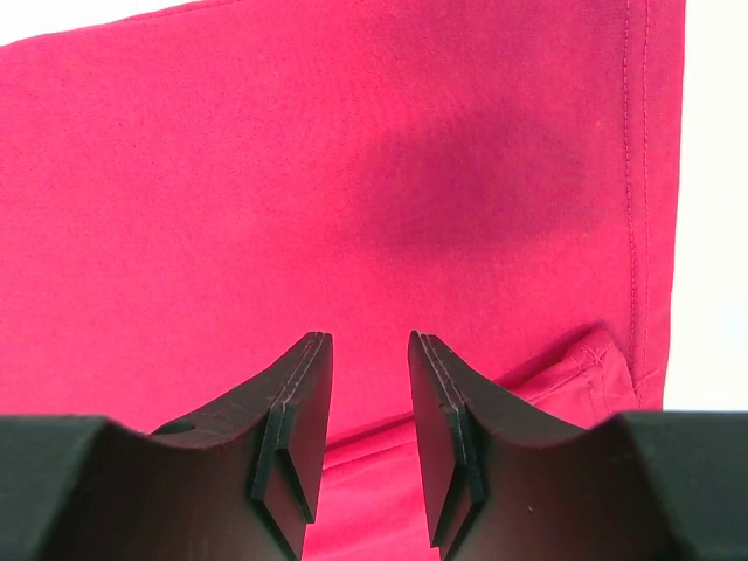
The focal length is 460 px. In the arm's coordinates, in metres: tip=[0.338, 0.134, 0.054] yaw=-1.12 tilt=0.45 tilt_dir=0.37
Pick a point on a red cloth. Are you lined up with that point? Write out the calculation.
Red cloth: pixel (235, 178)
Where the gripper would land: (359, 280)
Gap right in the image: about -0.047 m
Gap up in the image: about 0.043 m
Image right, in the arm's axes = (cos(yaw), sin(yaw)) = (cos(-1.12), sin(-1.12)) = (0.436, -0.900)
Image up, in the arm's axes = (-sin(yaw), cos(yaw)) = (0.900, 0.436)
Move = gap right * image right + gap up * image up = -0.047 * (0.436, -0.900) + 0.043 * (0.900, 0.436) = (0.018, 0.061) m
New position = tip + move = (0.338, 0.134) + (0.018, 0.061) = (0.356, 0.195) m
Length of the move = sqrt(0.018^2 + 0.061^2) = 0.064 m
Lined up (within 0.02 m)? 0.064 >= 0.02, so no
